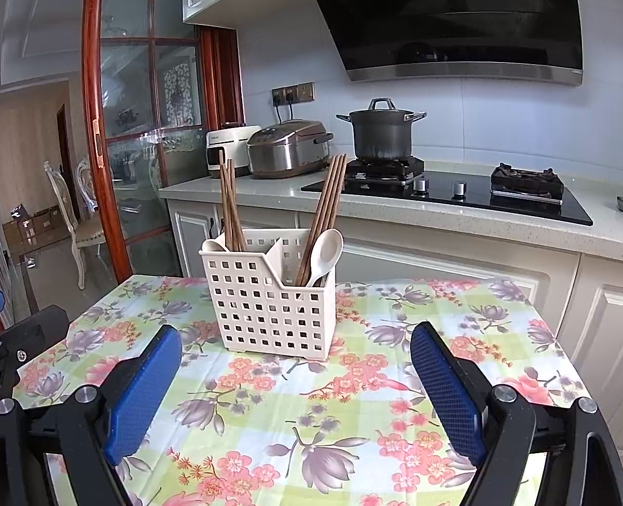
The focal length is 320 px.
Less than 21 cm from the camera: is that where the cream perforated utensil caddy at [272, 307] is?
Nope

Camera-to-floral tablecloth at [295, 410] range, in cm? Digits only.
31.1

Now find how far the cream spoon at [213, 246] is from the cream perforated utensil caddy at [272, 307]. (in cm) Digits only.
10.4

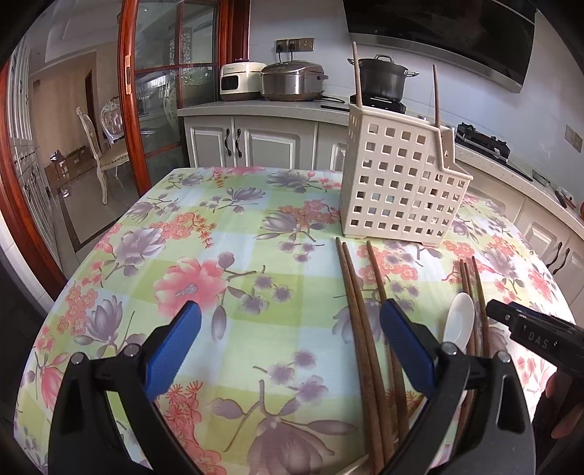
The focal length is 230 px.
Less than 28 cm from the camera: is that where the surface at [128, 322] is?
Yep

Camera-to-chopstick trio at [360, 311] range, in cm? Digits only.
18.3

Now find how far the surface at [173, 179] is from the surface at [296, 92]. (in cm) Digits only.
75.1

